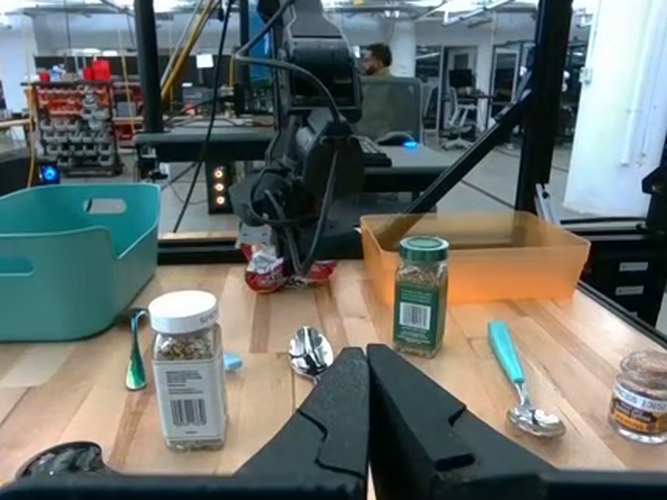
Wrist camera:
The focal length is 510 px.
With respect to the spice jar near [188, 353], the teal handle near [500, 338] is positioned to the right in the frame.
Pushing the spice jar to the teal handle moves it, in depth from the camera, farther
